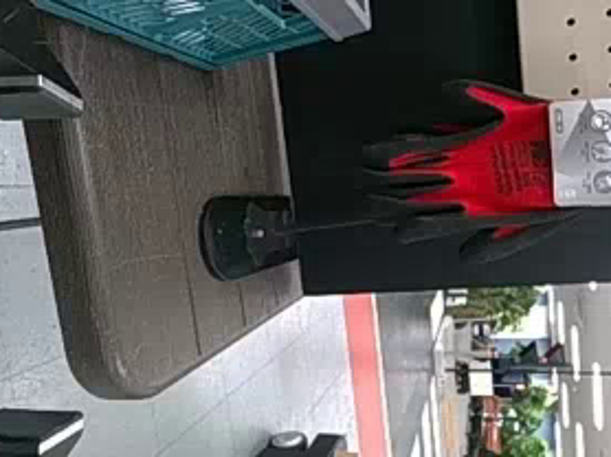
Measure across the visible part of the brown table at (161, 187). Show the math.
Actual size ≈ 25.0 cm
Edges: (146, 53), (182, 374)
Size in pixels = √((182 - 146)² + (374 - 53)²) = 323 px
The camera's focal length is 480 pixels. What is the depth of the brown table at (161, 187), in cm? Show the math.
Depth = focal length · actual size / size in pixels = 480 · 25.0 / 323 = 37.2 cm
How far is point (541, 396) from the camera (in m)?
4.423
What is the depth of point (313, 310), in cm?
270.5
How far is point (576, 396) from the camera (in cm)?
427.2
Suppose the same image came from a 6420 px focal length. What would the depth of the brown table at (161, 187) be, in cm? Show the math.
Depth = focal length · actual size / size in pixels = 6420 · 25.0 / 323 = 496.9 cm
